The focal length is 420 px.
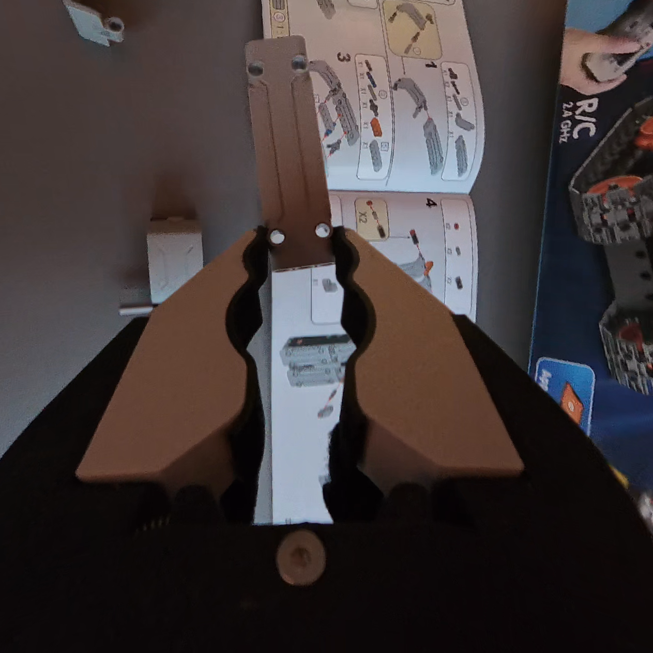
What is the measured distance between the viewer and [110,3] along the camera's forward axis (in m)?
0.18

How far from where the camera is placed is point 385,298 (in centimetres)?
10.0

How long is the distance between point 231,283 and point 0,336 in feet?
0.49

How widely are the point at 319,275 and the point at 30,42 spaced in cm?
17.8

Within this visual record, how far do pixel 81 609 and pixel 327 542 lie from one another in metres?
0.03

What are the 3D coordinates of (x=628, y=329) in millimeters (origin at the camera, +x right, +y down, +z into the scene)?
(145, -2, 209)

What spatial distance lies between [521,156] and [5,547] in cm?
29.5

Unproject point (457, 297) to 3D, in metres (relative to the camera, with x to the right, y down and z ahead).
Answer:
(0.077, -0.021, 0.249)

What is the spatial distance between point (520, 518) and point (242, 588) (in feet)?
0.12

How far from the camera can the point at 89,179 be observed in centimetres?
18.7

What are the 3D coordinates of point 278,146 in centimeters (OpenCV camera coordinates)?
(-1.7, -6.5, 13.9)

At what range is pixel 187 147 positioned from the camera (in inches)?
7.83

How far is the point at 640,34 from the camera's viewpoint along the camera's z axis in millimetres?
203

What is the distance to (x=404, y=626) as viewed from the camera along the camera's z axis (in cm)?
5.0

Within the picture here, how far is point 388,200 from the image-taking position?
230 mm

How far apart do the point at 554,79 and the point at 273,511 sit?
0.32 meters

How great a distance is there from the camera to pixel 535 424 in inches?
2.96

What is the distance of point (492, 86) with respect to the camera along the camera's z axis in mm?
247
